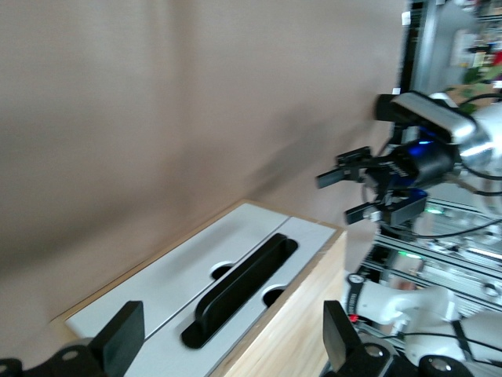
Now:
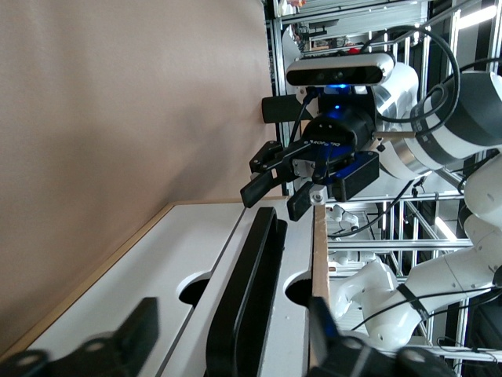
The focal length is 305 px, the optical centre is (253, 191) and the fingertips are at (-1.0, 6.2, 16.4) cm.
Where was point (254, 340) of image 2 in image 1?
[226, 313]
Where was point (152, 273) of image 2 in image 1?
[200, 255]
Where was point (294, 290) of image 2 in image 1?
[269, 295]
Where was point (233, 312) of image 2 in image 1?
[213, 296]
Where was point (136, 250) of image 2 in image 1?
[203, 233]
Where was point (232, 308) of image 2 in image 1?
[215, 294]
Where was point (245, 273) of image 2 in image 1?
[238, 273]
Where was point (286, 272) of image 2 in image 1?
[272, 282]
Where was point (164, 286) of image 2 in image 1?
[203, 265]
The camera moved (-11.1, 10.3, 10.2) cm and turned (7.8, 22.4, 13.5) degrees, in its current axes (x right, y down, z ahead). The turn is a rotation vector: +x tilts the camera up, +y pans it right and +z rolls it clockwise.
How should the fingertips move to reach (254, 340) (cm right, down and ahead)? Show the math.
In image 1: (226, 313)
Lens distortion: small
With the camera's turn undone = (226, 313) rotated by (-7.8, -22.4, -13.5) degrees = (131, 400)
Shift in x = 131 - 254 = -123 px
Pixels from centre = 131 - 253 = -122 px
Depth = (focal length · move right - pixels from centre · move ahead) / shift = (305 · (-11.1) - (-122) · 10.2) / (-123) = (-3385.5 - (-1244.4)) / (-123) = -2141.1 / (-123) = 17.4 cm
Right of the camera = (x - centre x) · depth / focal length = (254 - 253) · 17.4 / 305 = 0.1 cm
Down from the camera = (y - centre y) · depth / focal length = (340 - 191) · 17.4 / 305 = 8.5 cm
Offset = (right, down, depth) - fingertips = (0.1, 8.5, 17.4) - (-1.0, 6.2, 16.4) = (1.1, 2.3, 1.0) cm
Would closing now pinch that exact spot? no
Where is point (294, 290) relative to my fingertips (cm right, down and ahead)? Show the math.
In image 1: (269, 295)
Lens distortion: small
With the camera's turn undone = (269, 295) rotated by (-7.8, -22.4, -13.5) degrees = (177, 357)
Shift in x = 177 - 294 = -117 px
Pixels from centre = 177 - 253 = -76 px
Depth = (focal length · move right - pixels from centre · move ahead) / shift = (305 · (-11.1) - (-76) · 10.2) / (-117) = (-3385.5 - (-775.2)) / (-117) = -2610.3 / (-117) = 22.3 cm
Right of the camera = (x - centre x) · depth / focal length = (294 - 253) · 22.3 / 305 = 3.0 cm
Down from the camera = (y - centre y) · depth / focal length = (290 - 191) · 22.3 / 305 = 7.2 cm
Offset = (right, down, depth) - fingertips = (3.0, 7.2, 22.3) - (-1.0, 6.2, 16.4) = (4.0, 1.0, 5.9) cm
Would closing now pinch that exact spot? no
